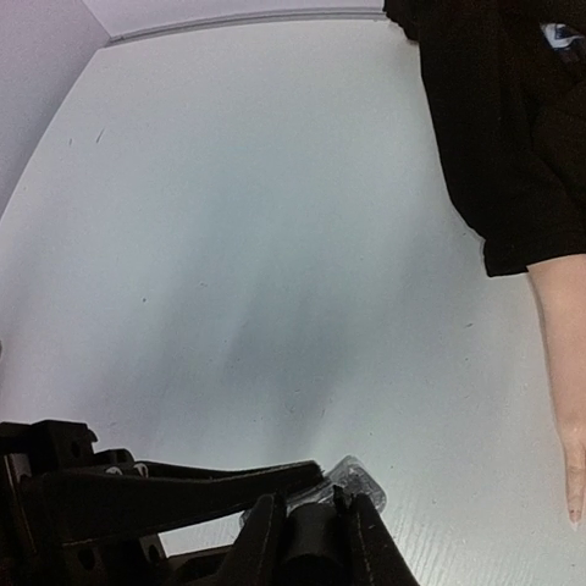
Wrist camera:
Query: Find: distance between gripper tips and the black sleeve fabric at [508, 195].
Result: 245 mm
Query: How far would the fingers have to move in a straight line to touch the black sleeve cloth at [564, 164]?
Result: 281 mm
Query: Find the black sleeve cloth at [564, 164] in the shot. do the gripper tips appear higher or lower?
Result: lower
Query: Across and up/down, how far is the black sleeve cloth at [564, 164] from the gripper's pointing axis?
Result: right: 178 mm, up: 57 mm
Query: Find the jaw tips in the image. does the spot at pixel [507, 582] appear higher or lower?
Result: lower
